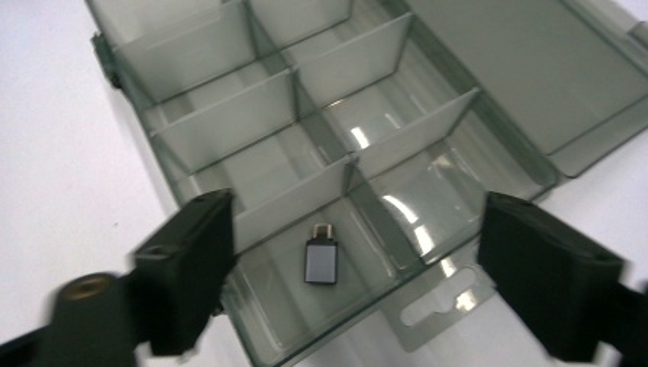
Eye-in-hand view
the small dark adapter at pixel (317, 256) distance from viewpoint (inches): 5.8
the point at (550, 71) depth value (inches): 7.6
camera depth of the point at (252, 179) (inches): 6.6
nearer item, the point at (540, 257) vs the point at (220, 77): point at (540, 257)
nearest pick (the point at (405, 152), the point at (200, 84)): point at (405, 152)
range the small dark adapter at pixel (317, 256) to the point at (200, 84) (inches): 4.6
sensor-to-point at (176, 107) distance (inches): 7.2
